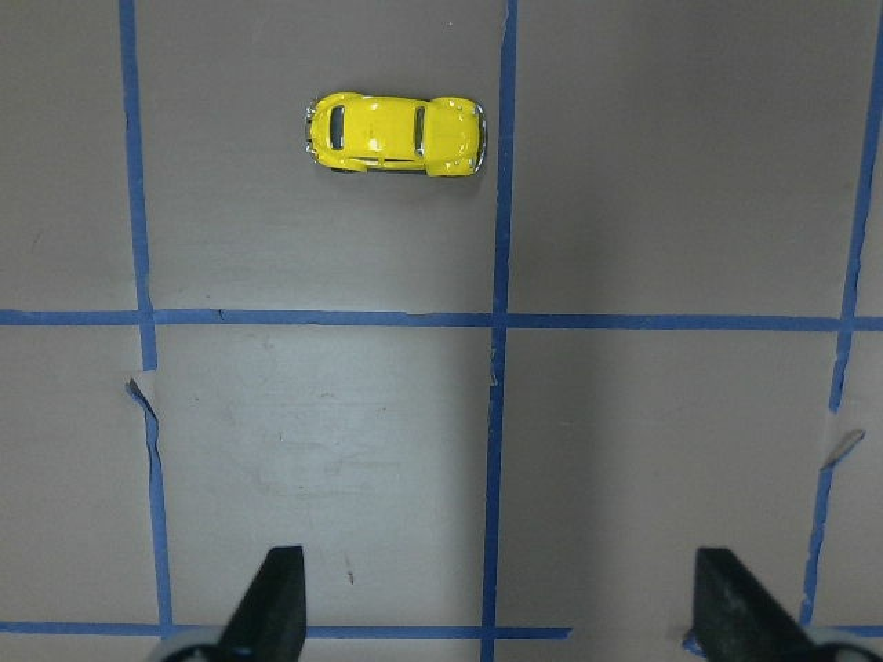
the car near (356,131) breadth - 4.4 centimeters
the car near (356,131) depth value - 38.3 centimeters
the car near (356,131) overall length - 11.4 centimeters
